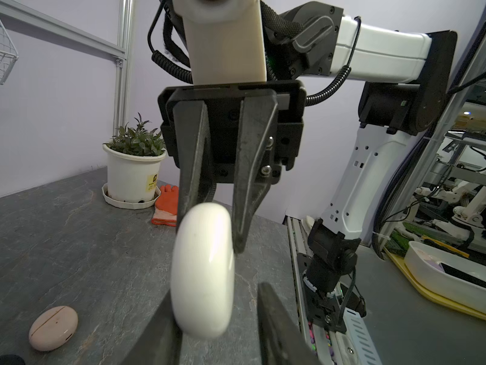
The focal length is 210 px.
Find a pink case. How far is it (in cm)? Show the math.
Pixel: (53, 328)
Edges: (42, 313), (64, 343)
Size in pixels = sqrt((64 - 42)^2 + (343 - 313)^2) = 37 px
Actual size ≈ 4.8 cm
Depth = focal length * actual size / size in pixels = 210 * 4.8 / 37 = 27.2 cm
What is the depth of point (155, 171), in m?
0.59
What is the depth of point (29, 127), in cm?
53.7
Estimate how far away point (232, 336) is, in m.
0.32
